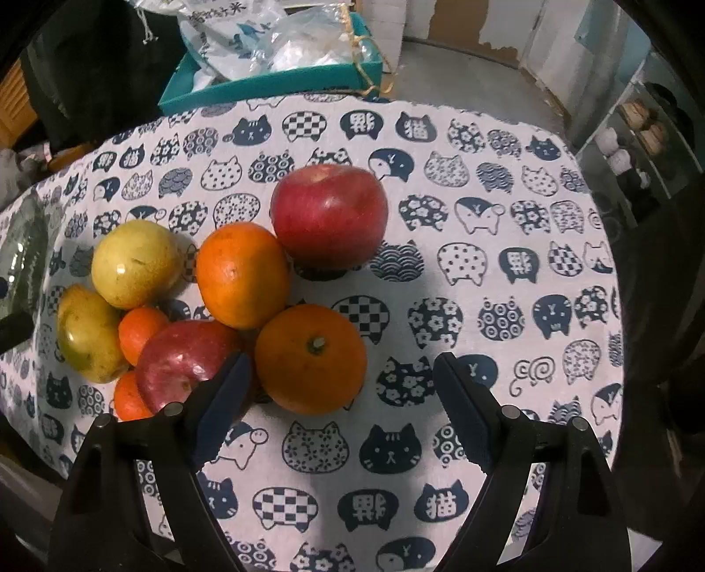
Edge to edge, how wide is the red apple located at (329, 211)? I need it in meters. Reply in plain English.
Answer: Best guess: 0.067m.
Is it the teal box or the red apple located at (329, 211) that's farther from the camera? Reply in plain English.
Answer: It's the teal box.
